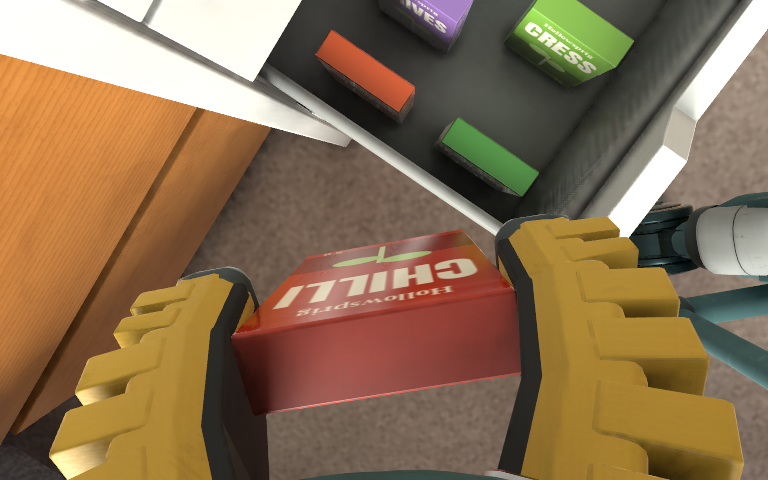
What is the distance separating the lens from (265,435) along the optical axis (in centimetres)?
10.9

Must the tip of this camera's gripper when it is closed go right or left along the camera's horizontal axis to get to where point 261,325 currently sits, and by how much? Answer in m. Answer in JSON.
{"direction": "left", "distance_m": 0.025}

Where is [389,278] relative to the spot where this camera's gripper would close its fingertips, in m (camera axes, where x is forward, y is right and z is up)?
(0.007, 0.002, 0.009)

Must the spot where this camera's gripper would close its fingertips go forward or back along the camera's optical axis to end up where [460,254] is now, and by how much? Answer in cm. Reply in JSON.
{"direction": "forward", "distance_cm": 2.0}

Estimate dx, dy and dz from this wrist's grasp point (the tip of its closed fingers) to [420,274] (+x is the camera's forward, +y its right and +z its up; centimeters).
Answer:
(0.6, 1.0, 1.0)

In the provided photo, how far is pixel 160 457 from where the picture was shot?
7.1 centimetres

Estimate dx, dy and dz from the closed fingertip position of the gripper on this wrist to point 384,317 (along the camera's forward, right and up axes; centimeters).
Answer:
(-1.9, 0.1, 0.3)

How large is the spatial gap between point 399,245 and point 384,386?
75mm

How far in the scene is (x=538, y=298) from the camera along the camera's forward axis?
0.090 m

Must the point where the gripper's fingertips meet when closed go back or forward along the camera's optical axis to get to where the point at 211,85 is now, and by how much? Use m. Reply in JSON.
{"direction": "forward", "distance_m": 0.088}

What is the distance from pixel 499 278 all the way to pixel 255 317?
5.4cm

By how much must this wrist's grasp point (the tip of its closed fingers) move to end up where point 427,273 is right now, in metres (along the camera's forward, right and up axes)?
(0.005, 0.012, 0.010)

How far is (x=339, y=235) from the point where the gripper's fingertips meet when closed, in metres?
0.619

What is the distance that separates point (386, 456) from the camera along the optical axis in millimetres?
782

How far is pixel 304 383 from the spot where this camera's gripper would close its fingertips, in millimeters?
24

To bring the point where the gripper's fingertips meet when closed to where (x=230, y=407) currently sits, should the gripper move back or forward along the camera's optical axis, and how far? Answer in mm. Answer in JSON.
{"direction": "back", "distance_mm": 30}

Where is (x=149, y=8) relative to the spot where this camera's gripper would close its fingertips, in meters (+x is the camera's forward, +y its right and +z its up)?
(0.029, -0.068, 0.086)

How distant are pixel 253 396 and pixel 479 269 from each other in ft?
0.187

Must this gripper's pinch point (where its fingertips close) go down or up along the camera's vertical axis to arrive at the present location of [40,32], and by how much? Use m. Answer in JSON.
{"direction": "up", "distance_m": 0.065}

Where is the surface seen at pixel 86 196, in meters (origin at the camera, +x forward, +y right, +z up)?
(0.356, -0.213, 0.031)
